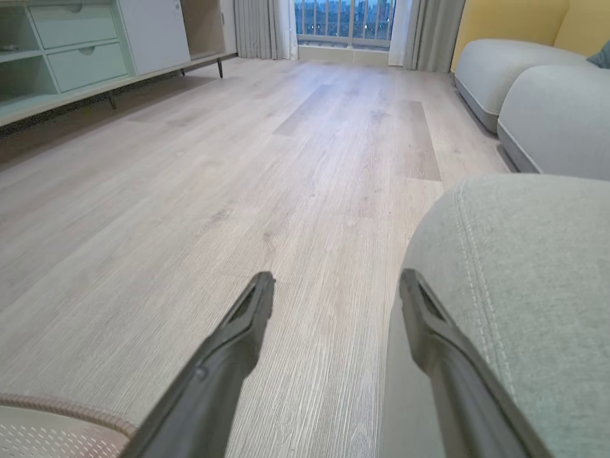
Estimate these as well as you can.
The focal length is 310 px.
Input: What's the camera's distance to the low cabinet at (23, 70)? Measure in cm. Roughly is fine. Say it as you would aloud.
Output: one hundred twenty-two centimetres
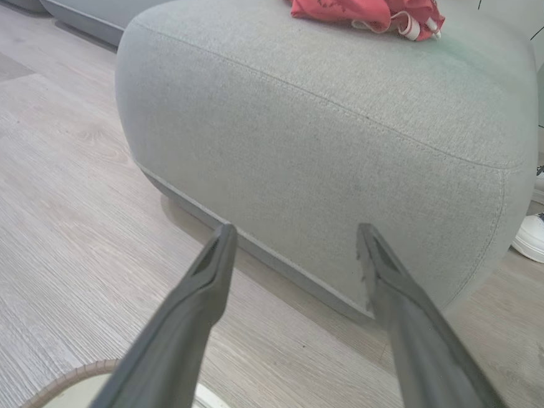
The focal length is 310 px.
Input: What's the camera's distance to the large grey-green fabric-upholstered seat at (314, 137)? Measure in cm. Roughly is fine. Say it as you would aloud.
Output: thirty centimetres
